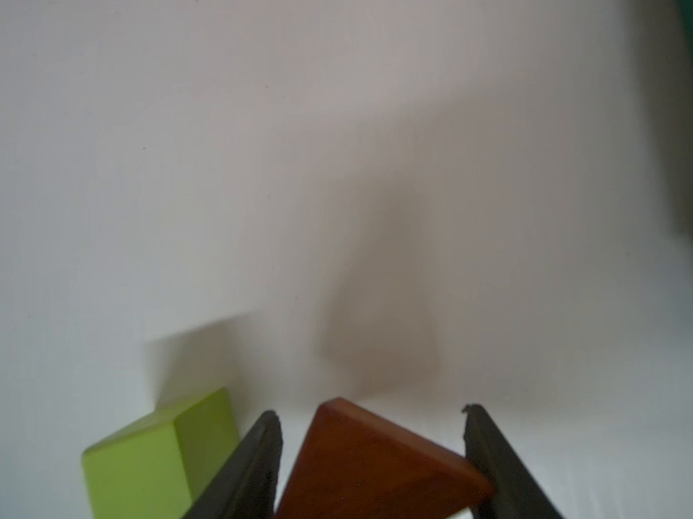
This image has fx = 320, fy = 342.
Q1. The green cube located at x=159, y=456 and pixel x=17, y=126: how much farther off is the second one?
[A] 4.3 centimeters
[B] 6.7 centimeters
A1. A

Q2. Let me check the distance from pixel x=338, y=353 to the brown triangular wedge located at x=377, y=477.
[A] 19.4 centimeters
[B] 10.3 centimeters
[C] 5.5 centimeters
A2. C

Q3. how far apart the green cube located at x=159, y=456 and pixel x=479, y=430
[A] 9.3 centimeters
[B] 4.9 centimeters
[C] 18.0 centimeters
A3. A

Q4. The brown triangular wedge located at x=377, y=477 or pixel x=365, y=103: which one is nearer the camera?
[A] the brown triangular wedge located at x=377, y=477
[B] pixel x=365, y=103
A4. A

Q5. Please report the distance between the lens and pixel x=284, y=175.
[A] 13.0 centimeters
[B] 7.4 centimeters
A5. A

